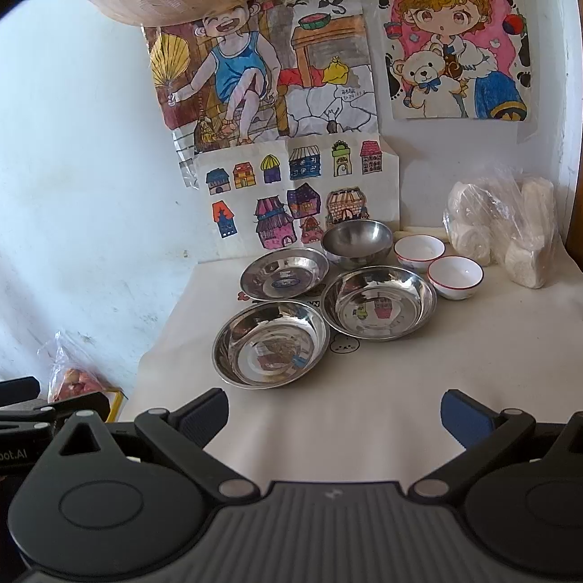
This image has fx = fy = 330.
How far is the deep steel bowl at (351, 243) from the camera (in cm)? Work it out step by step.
True size ≈ 12.2 cm
Opposite edges: (325, 251), (392, 234)
Size in the image = √((392 − 325)² + (251 − 234)²) = 69 px
Distance from the camera = focal length × true size ÷ size in the image = 330 × 12.2 ÷ 69 = 58.3 cm
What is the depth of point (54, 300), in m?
0.79
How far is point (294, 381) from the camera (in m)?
0.42
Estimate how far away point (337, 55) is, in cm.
41.7
